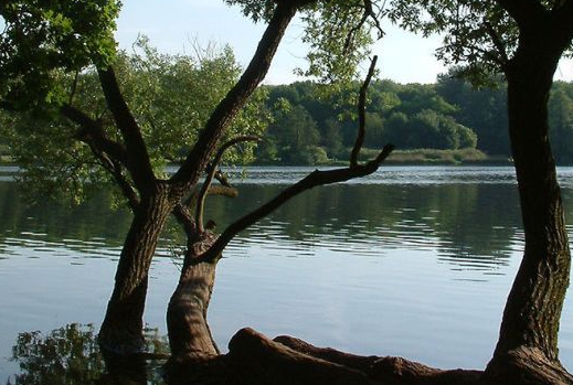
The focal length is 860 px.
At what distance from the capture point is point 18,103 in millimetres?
11591

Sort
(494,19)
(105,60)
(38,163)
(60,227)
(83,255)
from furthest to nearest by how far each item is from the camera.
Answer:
1. (60,227)
2. (83,255)
3. (38,163)
4. (494,19)
5. (105,60)

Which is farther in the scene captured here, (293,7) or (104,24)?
(293,7)

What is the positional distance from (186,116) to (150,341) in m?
9.22

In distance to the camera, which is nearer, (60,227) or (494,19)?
(494,19)

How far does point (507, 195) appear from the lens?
64.4 m

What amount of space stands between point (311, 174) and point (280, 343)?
3.07m

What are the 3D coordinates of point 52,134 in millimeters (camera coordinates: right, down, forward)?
(-5486, -1371, 20386)

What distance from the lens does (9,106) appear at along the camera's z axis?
1270cm

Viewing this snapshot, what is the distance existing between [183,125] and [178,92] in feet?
6.47

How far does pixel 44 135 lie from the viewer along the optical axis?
20.9 meters

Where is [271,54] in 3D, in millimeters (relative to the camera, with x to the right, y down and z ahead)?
(-276, -2469, 15484)

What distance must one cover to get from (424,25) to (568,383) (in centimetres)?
982

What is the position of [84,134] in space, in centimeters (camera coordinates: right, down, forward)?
(-383, -111, 1646)

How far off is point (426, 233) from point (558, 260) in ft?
90.2

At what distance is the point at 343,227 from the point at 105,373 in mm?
27743

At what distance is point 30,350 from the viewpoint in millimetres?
14937

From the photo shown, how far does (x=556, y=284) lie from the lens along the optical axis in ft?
33.5

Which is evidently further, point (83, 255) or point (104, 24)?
point (83, 255)

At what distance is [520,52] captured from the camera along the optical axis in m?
10.1

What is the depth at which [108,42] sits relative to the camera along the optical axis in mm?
11453

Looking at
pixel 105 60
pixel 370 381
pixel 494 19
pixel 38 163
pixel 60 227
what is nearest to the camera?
pixel 370 381

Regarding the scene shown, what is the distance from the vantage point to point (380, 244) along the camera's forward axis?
109ft
